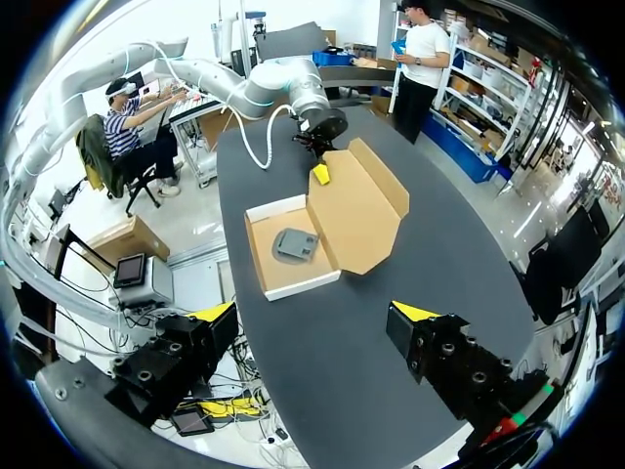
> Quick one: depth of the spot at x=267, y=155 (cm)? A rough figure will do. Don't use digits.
sixty-one centimetres
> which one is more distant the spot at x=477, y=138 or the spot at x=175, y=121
the spot at x=477, y=138
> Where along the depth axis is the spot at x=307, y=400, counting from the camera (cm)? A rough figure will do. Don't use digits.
twenty-seven centimetres
